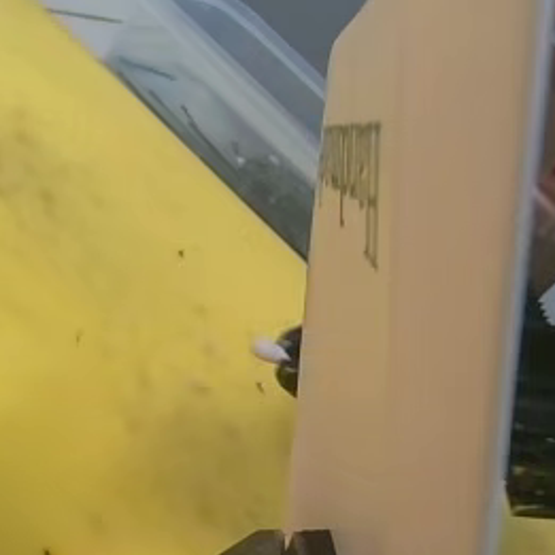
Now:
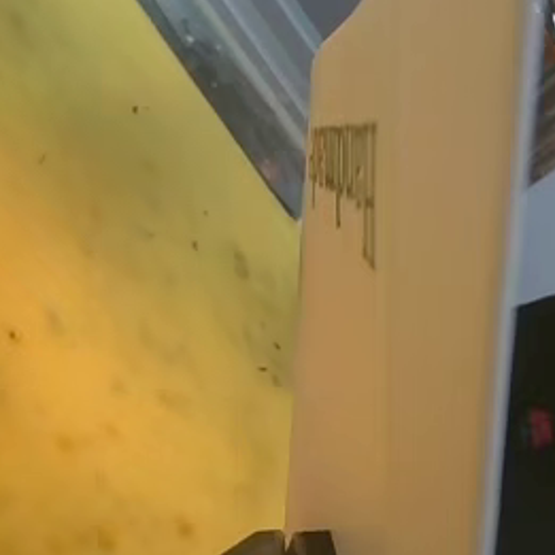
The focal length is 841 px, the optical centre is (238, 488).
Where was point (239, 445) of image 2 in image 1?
out of view
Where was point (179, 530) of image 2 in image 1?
out of view
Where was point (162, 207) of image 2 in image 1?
[219, 351]
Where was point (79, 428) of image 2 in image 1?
out of view
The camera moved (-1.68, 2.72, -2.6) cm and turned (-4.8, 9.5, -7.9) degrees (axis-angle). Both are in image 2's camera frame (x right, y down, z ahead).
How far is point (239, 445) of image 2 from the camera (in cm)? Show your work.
Same point in image 1: out of view, so can't triangulate
Depth by eye ≈ 25.2 cm
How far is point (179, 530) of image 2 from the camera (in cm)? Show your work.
Same point in image 1: out of view, so can't triangulate
Depth by eye ≈ 20.7 cm
